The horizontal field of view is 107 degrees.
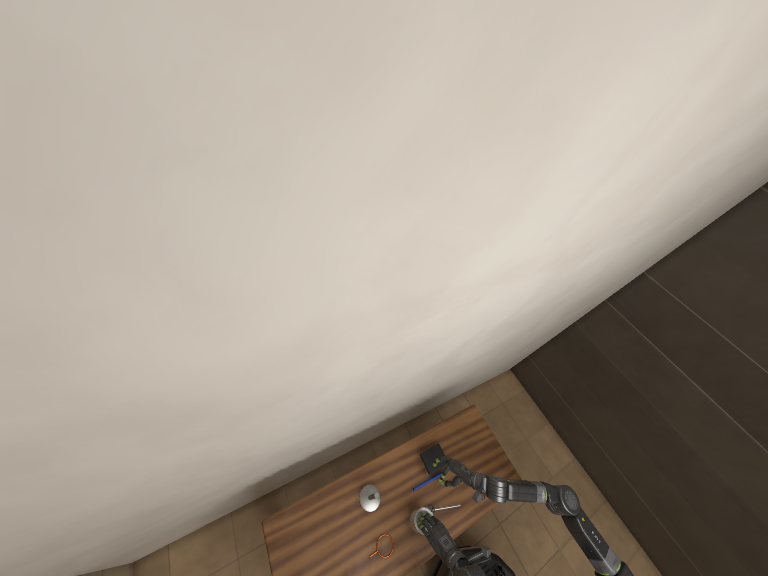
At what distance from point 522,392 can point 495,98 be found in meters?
2.829

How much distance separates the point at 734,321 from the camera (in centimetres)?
139.9

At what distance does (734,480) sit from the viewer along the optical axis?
1522 mm

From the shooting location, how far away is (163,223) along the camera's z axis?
8.52 inches

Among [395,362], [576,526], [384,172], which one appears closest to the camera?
[384,172]

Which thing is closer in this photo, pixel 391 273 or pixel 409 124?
pixel 409 124

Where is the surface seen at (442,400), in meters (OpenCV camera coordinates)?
(0.445, 0.856, 2.151)

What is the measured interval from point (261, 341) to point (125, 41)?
33.3 cm

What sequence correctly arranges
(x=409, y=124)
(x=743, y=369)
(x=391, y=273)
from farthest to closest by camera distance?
(x=743, y=369) > (x=391, y=273) > (x=409, y=124)

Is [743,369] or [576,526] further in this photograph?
[743,369]

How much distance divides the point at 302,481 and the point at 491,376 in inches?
65.22

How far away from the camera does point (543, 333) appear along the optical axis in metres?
1.779

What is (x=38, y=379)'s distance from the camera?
277mm

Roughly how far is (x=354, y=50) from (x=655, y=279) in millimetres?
2144

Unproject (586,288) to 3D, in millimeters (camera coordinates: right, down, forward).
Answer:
(890, 2, 1243)

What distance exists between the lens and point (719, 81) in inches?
16.51

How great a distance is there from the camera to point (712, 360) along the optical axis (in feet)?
4.909

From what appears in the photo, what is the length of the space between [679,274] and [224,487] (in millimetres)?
2390

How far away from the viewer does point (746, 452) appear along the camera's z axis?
1.460 meters

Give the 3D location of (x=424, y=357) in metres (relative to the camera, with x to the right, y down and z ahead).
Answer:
(0.128, 0.220, 0.894)

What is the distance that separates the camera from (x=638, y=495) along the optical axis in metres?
1.956

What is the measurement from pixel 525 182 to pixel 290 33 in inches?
13.40
